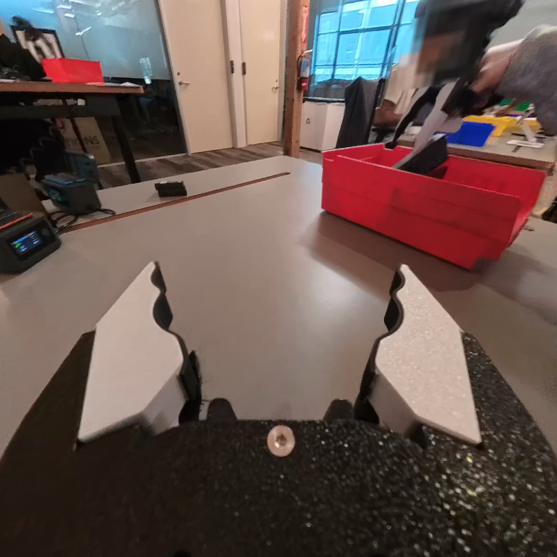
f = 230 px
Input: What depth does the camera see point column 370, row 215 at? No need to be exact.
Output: approximately 0.39 m
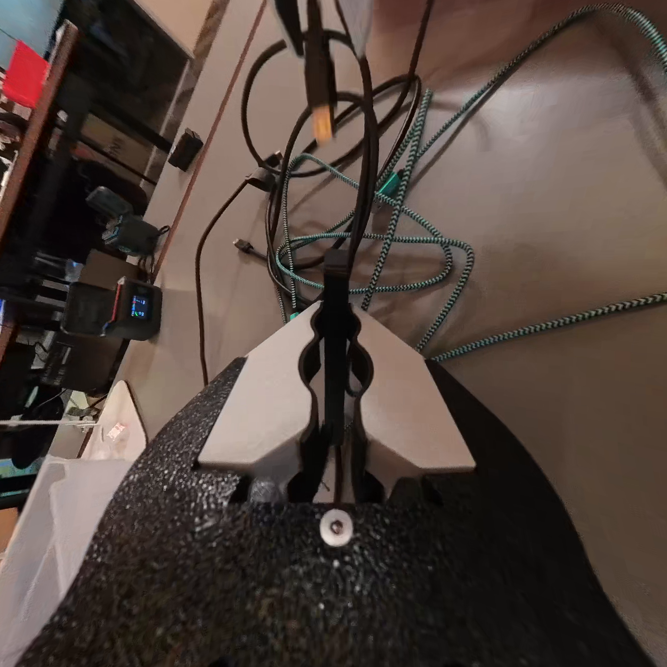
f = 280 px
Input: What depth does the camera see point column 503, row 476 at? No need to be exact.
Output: approximately 0.06 m
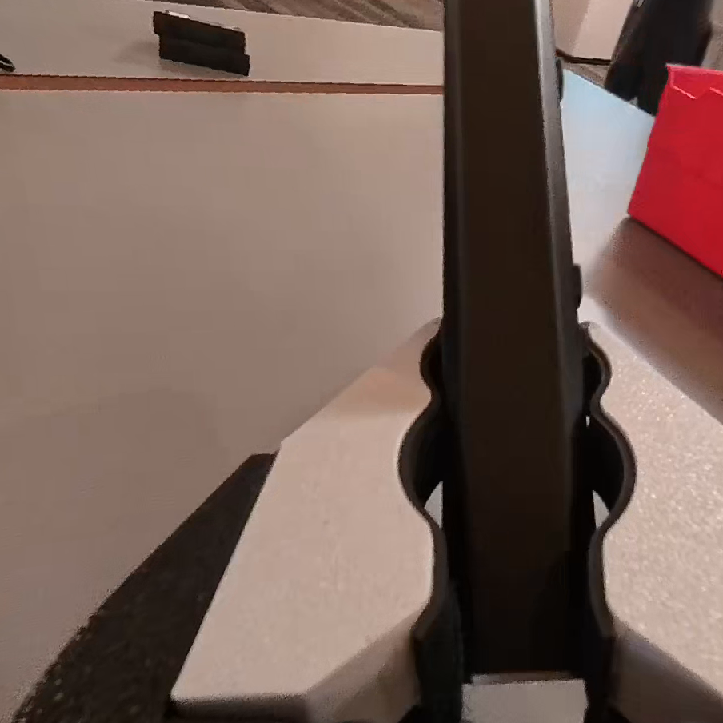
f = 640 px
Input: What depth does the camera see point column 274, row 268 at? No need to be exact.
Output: approximately 0.31 m
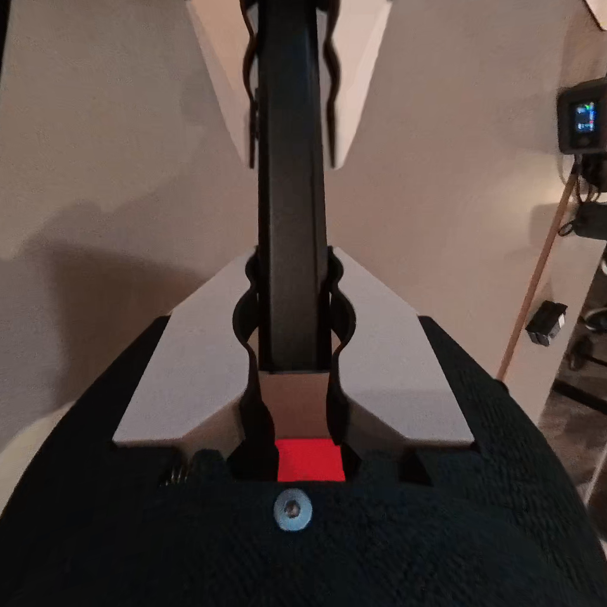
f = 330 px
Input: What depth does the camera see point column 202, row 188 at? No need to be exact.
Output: approximately 0.23 m
